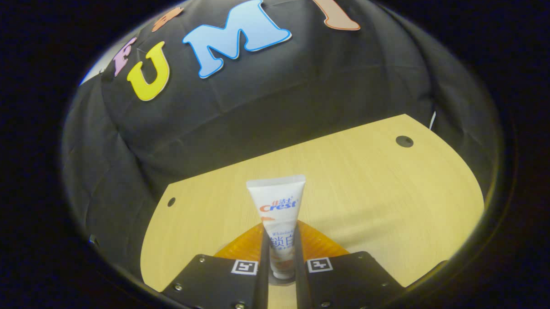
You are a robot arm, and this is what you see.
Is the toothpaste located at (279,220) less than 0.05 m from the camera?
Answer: nope
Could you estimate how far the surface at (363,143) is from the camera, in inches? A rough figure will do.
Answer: Estimated at 14 in.
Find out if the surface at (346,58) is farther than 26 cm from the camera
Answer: yep
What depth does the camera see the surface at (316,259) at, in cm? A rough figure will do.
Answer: Around 7 cm.
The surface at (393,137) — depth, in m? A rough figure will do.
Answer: Approximately 0.32 m.
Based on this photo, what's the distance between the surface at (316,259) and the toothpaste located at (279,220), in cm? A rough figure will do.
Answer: Around 5 cm.
